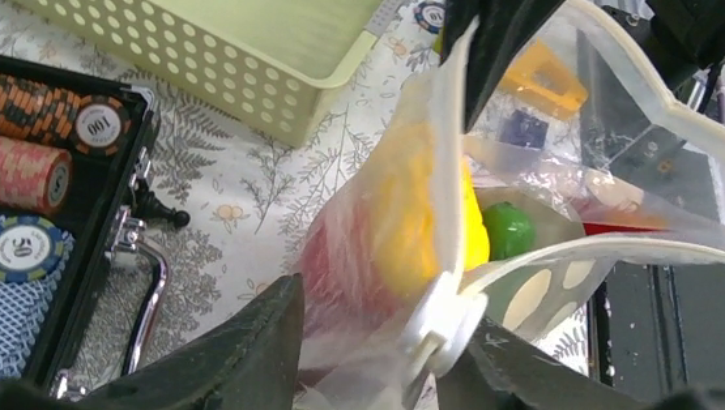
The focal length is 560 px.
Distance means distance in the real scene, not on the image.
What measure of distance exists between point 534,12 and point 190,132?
29.0cm

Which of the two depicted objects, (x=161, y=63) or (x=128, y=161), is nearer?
(x=128, y=161)

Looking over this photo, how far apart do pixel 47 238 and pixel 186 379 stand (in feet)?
0.903

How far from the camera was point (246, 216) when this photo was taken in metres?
0.381

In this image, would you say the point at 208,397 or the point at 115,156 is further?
the point at 115,156

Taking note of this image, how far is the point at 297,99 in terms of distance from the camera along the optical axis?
0.366m

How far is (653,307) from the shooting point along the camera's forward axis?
0.425 m

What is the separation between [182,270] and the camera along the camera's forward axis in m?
0.352

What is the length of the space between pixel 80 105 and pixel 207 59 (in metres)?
0.085

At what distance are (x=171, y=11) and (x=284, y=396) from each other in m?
0.293

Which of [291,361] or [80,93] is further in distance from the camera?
[80,93]

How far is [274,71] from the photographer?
35.1 centimetres

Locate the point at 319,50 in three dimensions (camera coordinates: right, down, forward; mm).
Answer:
(-36, -128, 471)

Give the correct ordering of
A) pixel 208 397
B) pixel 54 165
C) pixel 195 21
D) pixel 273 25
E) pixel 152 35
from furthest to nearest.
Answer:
pixel 273 25, pixel 152 35, pixel 195 21, pixel 54 165, pixel 208 397

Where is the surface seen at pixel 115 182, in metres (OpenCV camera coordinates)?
(-0.145, -0.013, 0.331)

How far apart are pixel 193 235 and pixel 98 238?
0.065 meters

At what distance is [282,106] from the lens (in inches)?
14.90

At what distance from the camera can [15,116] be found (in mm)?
333

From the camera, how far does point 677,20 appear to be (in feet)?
1.468

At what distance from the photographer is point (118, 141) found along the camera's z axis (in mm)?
364

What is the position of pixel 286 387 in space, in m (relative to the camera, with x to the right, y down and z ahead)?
(-0.017, 0.041, 0.125)

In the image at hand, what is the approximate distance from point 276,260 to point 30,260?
5.50 inches

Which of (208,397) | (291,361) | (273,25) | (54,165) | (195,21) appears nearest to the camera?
(208,397)
